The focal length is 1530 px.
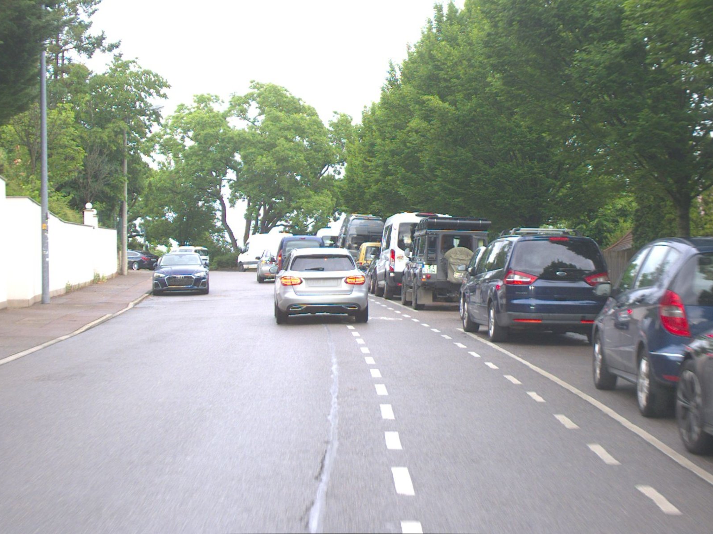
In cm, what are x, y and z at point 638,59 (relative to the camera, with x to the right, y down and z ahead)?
(407, -299, 2208)

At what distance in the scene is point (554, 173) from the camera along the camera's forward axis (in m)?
36.6

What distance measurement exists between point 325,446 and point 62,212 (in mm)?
30861

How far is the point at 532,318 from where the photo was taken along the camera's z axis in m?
23.0

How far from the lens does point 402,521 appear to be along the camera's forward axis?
8.42 m

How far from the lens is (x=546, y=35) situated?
76.1 ft

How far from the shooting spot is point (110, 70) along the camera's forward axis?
3013 inches

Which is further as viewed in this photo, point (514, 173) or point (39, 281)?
point (39, 281)

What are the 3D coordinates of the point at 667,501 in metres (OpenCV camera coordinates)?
(1.86, 1.40, 9.18)

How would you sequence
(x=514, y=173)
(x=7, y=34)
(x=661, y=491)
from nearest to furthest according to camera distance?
(x=661, y=491)
(x=7, y=34)
(x=514, y=173)

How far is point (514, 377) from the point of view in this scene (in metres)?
17.4

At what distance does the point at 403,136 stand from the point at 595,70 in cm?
2358

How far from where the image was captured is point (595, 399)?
1503 centimetres

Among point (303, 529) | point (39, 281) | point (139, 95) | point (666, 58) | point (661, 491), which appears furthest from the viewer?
point (139, 95)

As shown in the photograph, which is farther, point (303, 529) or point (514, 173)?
point (514, 173)

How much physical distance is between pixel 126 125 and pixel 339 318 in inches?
1855

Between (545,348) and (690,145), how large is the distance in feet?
11.9

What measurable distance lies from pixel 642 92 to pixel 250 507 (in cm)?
1837

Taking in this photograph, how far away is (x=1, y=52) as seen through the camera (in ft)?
128

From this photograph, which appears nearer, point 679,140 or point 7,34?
point 679,140

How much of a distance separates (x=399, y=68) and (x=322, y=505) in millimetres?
38591

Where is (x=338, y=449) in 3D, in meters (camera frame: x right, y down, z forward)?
(-0.14, 1.34, 11.24)

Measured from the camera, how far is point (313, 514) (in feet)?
28.0
